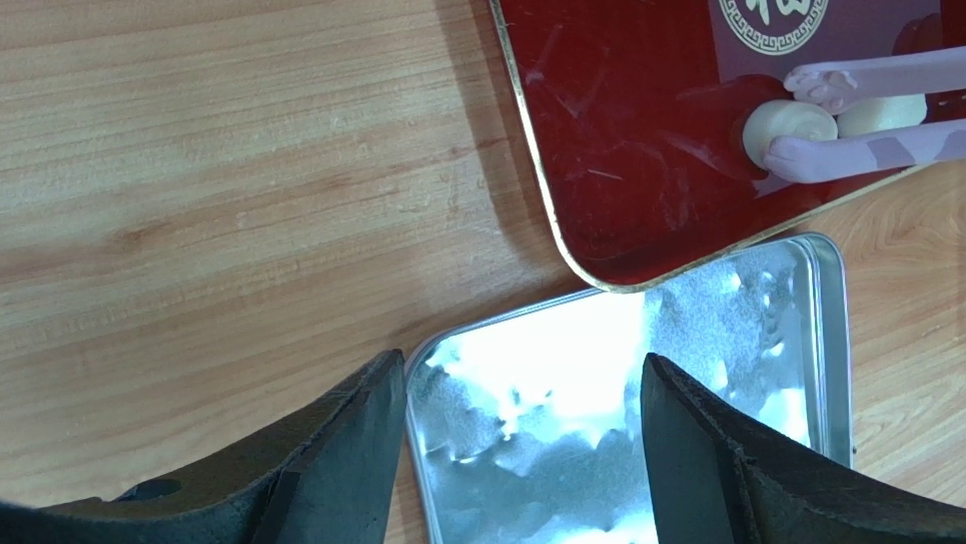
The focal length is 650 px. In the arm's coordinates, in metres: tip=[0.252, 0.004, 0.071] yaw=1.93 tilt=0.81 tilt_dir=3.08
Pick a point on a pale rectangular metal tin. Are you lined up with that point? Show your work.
Pale rectangular metal tin: pixel (524, 424)
Where the gripper would land if it went straight down: (450, 326)
Gap right in the image ≈ 0.028 m
Gap up in the image ≈ -0.038 m
Image right, in the arm's axes = (cos(yaw), sin(yaw)) = (cos(1.93), sin(1.93)) = (-0.352, 0.936)
Image up, in the arm's axes = (-sin(yaw), cos(yaw)) = (-0.936, -0.352)
Move = gap right · image right + gap up · image up = 0.028 · (-0.352, 0.936) + (-0.038) · (-0.936, -0.352) = (0.026, 0.040) m
New position = tip + move = (0.252, 0.004) + (0.026, 0.040) = (0.278, 0.044) m
Distance to move = √(0.026² + 0.040²) = 0.048 m
Lined up (within 0.02 m)? 0.048 ≥ 0.02, so no
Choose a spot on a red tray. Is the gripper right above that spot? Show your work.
Red tray: pixel (649, 53)
Where the gripper would land if it went straight down: (450, 326)
Gap right in the image ≈ 0.072 m
Gap up in the image ≈ 0.088 m
Image right, in the arm's axes = (cos(yaw), sin(yaw)) = (cos(1.93), sin(1.93)) = (-0.352, 0.936)
Image up, in the arm's axes = (-sin(yaw), cos(yaw)) = (-0.936, -0.352)
Move = gap right · image right + gap up · image up = 0.072 · (-0.352, 0.936) + 0.088 · (-0.936, -0.352) = (-0.108, 0.036) m
New position = tip + move = (0.252, 0.004) + (-0.108, 0.036) = (0.144, 0.040) m
Distance to move = √((-0.108)² + 0.036²) = 0.114 m
Lined up (within 0.02 m)? 0.114 ≥ 0.02, so no
